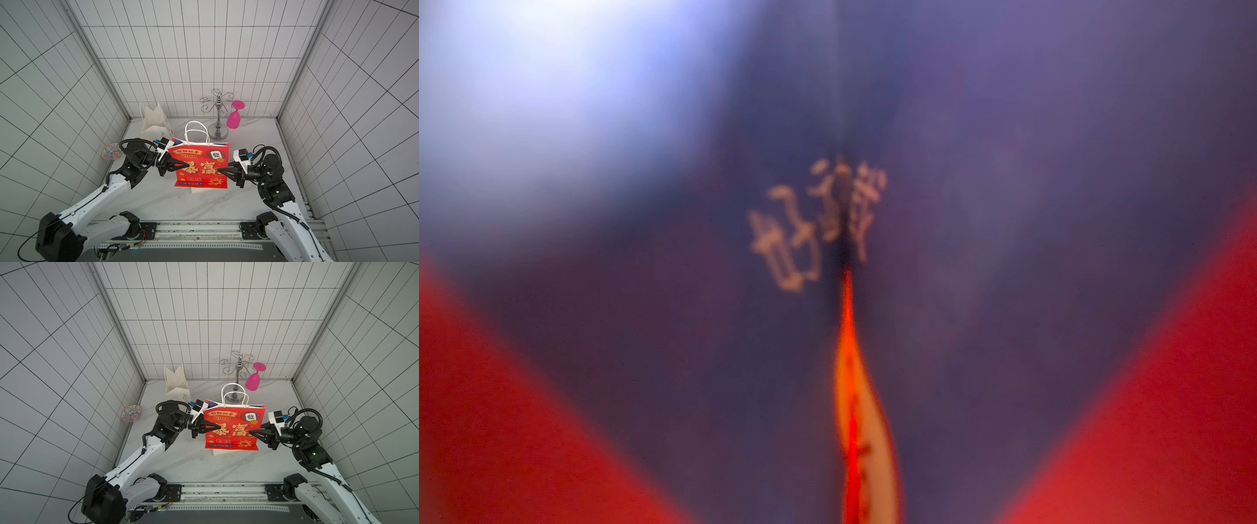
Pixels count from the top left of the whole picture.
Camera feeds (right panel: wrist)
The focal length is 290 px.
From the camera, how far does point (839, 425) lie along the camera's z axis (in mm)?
80

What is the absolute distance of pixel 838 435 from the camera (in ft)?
0.257

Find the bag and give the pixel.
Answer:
[1008, 272]

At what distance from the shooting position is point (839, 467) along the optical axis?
73mm

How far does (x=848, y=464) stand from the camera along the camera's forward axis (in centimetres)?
7.5
